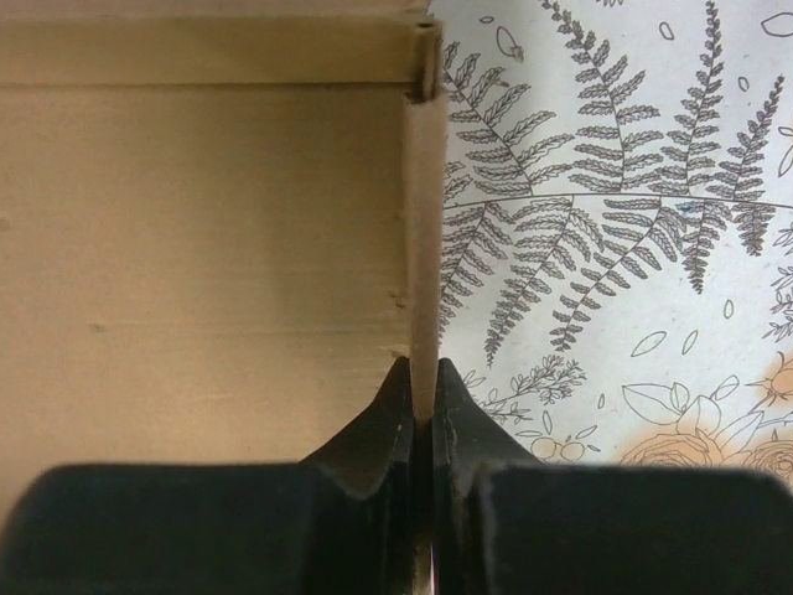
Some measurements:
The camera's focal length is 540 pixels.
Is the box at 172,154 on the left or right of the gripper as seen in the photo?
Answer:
left
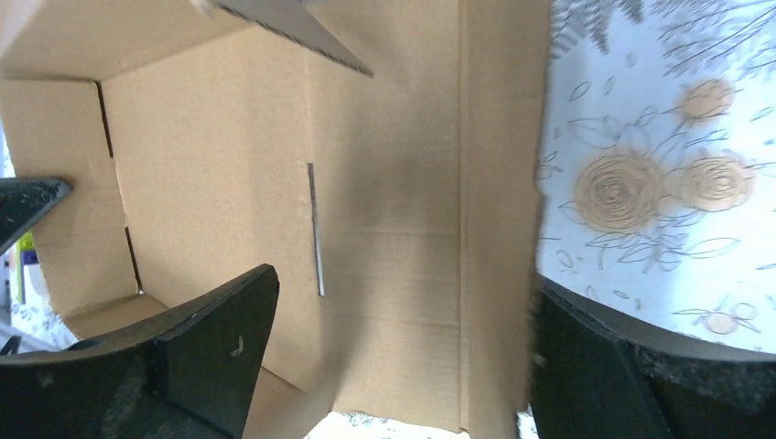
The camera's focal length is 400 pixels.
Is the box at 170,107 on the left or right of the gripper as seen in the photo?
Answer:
left
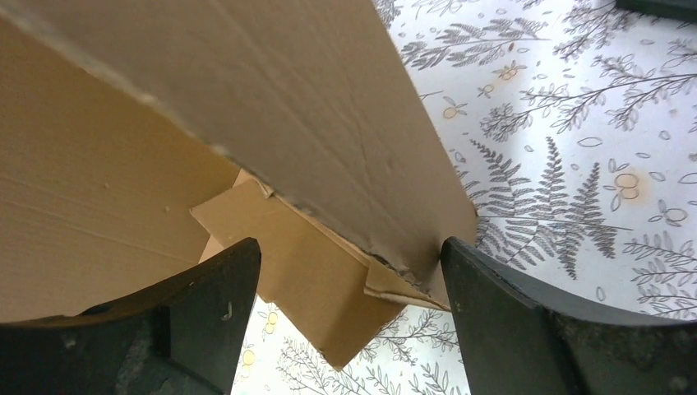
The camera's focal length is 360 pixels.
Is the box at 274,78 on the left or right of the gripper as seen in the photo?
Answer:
left
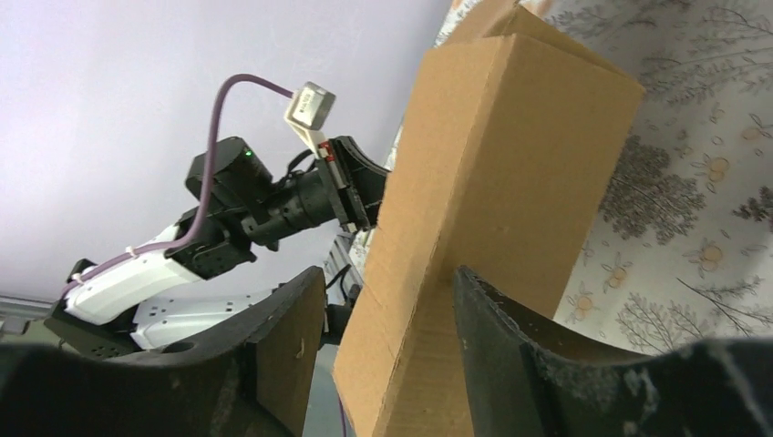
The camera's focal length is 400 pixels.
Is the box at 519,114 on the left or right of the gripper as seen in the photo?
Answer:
right
